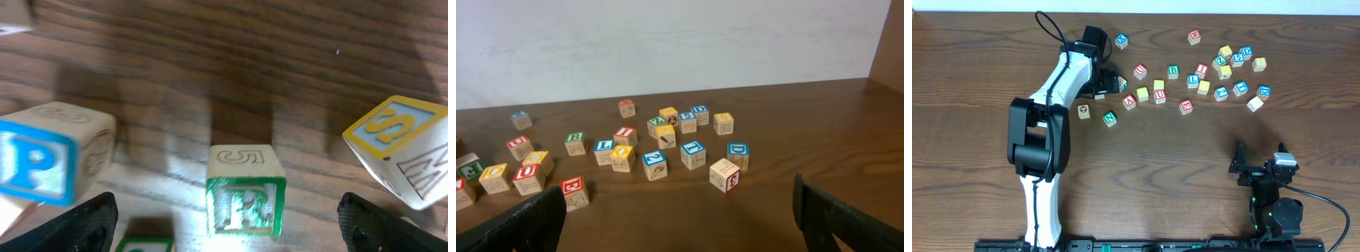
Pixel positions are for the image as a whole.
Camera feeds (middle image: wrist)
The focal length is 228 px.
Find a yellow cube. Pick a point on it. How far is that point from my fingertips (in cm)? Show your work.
Where the fingertips would meet: at (677, 208), depth ~ 9.5 cm
Yellow cube: at (494, 177), depth ~ 32.2 cm
Forward = object depth - fingertip depth = 32.2 - 9.5 = 22.7 cm
Right of the fingertips ~ -26.2 cm
Down from the fingertips ~ 4.0 cm
Total distance = sqrt(forward**2 + right**2 + down**2) = sqrt(22.7**2 + (-26.2)**2 + 4.0**2) = 34.9 cm
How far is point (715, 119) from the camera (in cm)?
43.2
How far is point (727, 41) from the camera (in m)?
0.56
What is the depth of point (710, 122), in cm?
47.0
